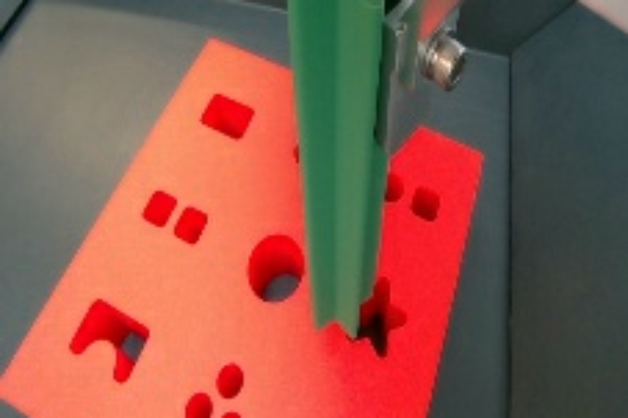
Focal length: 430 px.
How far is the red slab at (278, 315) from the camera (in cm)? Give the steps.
True span ≈ 22.8 cm
Edges: (89, 234), (432, 382)
Span in pixels = √((432 - 89)² + (382 - 234)²) = 374 px
Distance from the camera = focal length × true span / span in pixels = 430 × 22.8 / 374 = 26.2 cm
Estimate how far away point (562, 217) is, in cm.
30.6
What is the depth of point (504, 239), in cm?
33.7
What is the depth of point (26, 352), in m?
0.250
